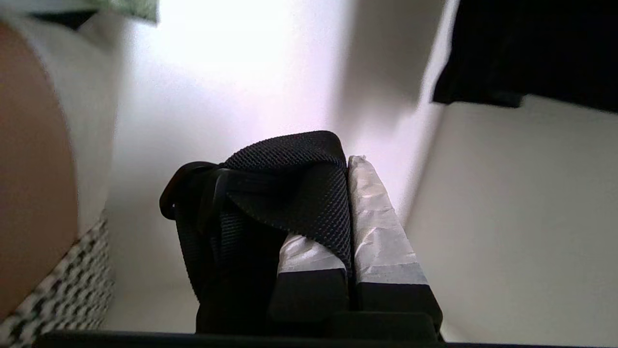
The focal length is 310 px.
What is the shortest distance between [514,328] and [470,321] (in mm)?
88

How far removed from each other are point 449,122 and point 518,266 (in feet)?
0.944

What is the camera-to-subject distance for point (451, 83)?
1.601ft

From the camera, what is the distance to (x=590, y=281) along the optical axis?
0.434 metres

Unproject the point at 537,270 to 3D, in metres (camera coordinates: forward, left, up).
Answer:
(0.496, -0.362, -0.146)

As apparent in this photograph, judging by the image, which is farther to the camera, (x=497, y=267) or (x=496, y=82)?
(x=497, y=267)

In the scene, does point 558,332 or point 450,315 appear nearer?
point 558,332

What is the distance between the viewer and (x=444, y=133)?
0.626 metres

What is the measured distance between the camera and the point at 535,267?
49.9 cm

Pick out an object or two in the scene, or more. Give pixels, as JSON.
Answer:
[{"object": "black webbing strap", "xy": [299, 193]}]

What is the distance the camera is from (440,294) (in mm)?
677

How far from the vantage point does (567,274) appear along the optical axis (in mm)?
459

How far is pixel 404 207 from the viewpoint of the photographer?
2.285 ft

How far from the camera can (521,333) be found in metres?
0.517

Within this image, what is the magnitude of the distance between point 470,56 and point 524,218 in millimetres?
280

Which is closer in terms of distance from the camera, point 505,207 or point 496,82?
point 496,82

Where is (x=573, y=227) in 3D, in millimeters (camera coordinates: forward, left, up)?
(451, -381, -70)

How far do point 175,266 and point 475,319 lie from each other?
21.94 inches
